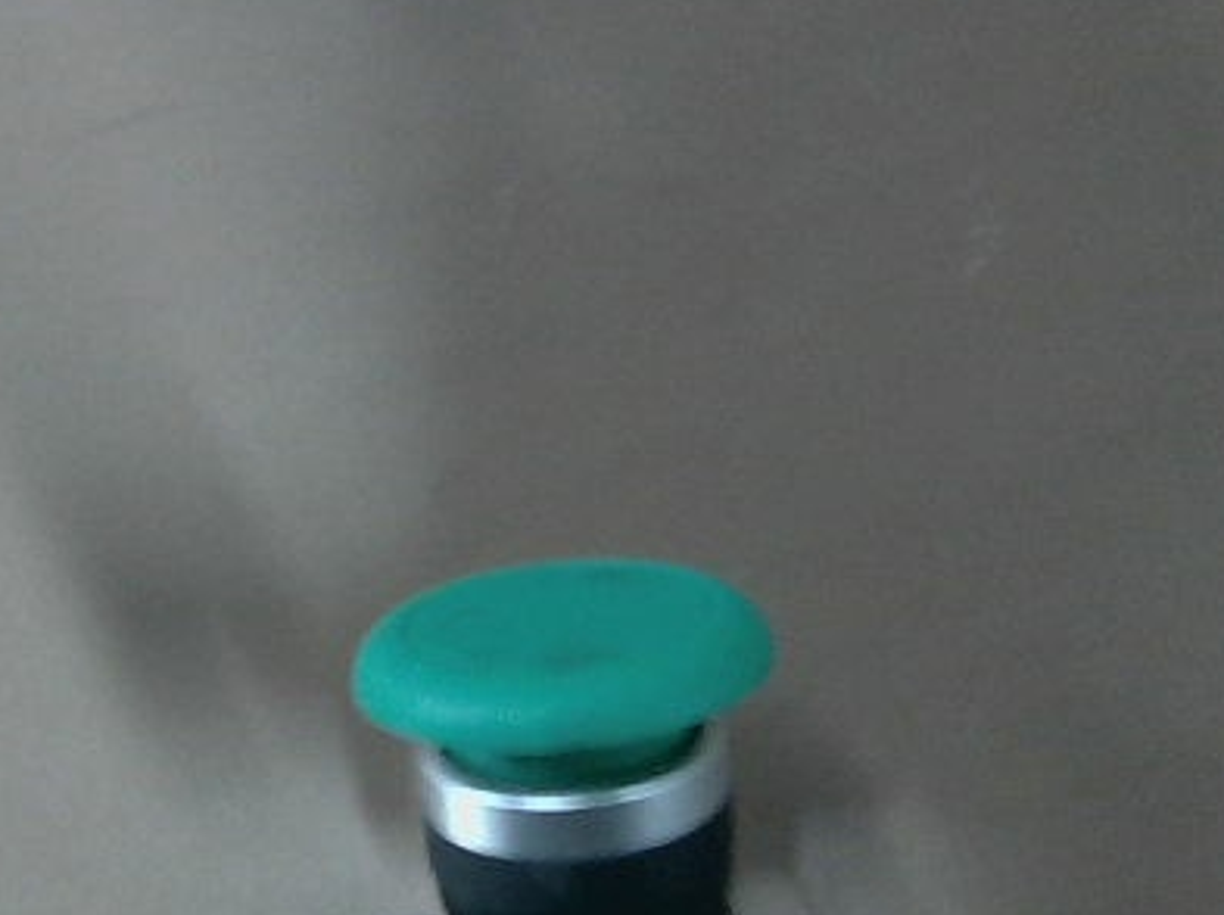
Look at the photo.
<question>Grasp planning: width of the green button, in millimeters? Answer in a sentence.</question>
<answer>The green button measures 40 mm across.</answer>
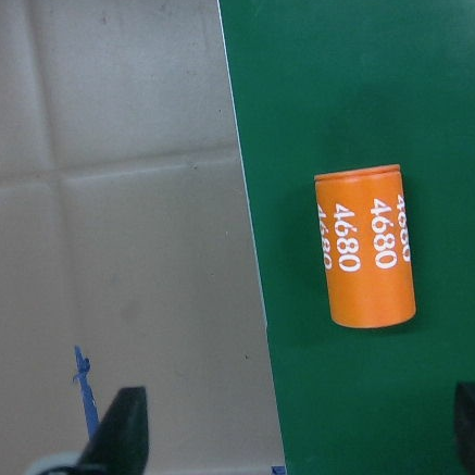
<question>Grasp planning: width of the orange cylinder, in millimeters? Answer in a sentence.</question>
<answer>The orange cylinder measures 46 mm across.</answer>
